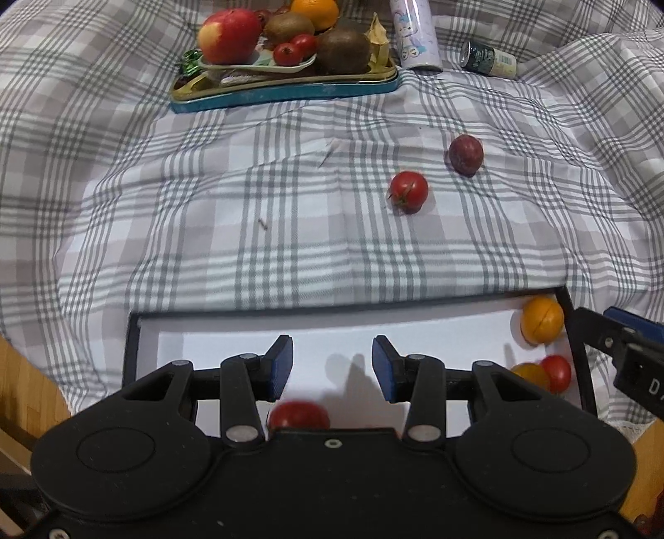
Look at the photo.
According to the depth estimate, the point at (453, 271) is 0.23 m from the camera.
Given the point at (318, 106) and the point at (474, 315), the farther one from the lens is the point at (318, 106).
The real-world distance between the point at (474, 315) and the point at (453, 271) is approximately 0.04 m.
